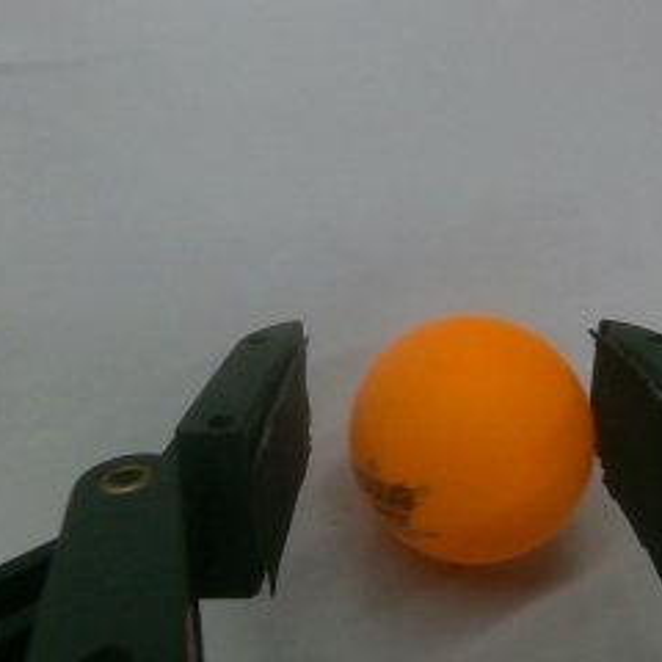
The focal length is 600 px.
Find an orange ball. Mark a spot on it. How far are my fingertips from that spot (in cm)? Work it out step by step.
Where the fingertips would meet: pixel (443, 371), depth: about 11.4 cm
Orange ball: pixel (473, 439), depth: about 7.9 cm
Ahead = object depth - fingertip depth = 7.9 - 11.4 = -3.5 cm
Right of the fingertips: about 0.1 cm
Down from the fingertips: about 0.7 cm
Straight-line distance = sqrt(ahead^2 + right^2 + down^2) = sqrt((-3.5)^2 + 0.1^2 + 0.7^2) = 3.6 cm
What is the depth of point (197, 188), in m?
0.165
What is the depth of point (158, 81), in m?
0.195
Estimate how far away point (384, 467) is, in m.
0.081
